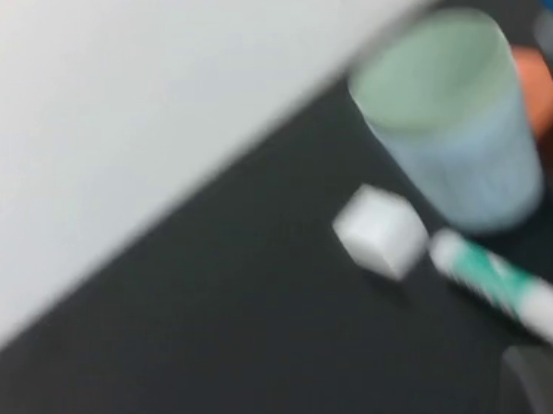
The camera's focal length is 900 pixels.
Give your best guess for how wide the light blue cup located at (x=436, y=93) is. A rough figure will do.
Approximately 70 mm

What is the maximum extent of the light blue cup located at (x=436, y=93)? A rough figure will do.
Approximately 121 mm

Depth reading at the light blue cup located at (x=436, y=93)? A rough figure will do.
Approximately 489 mm

